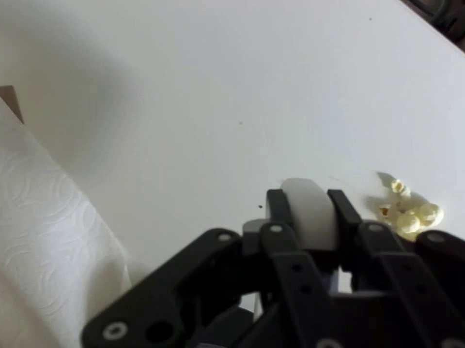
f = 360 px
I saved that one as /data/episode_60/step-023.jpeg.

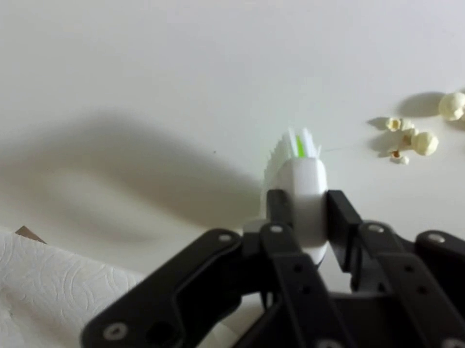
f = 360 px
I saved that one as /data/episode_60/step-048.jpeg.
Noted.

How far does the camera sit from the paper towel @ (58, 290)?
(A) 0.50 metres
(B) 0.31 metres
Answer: (B) 0.31 metres
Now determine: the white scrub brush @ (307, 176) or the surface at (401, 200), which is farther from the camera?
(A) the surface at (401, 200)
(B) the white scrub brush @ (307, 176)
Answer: (A) the surface at (401, 200)
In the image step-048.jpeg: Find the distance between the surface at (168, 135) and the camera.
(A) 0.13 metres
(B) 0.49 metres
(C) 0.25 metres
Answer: (C) 0.25 metres
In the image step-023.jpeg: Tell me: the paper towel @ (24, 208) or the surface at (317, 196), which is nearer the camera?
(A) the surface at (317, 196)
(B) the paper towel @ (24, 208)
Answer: (A) the surface at (317, 196)
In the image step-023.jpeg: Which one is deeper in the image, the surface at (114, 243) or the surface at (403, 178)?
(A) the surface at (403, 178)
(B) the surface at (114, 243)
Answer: (B) the surface at (114, 243)
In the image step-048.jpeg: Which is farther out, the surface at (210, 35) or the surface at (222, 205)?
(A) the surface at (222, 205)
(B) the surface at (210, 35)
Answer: (A) the surface at (222, 205)
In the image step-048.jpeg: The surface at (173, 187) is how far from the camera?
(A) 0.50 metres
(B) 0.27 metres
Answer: (B) 0.27 metres
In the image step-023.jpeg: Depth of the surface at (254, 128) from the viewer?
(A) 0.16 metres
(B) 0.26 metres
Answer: (B) 0.26 metres
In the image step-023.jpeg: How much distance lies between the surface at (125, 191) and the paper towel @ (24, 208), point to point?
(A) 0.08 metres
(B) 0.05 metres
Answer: (A) 0.08 metres
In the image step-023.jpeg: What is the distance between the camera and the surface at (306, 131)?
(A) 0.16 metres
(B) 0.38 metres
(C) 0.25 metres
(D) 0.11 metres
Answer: (C) 0.25 metres
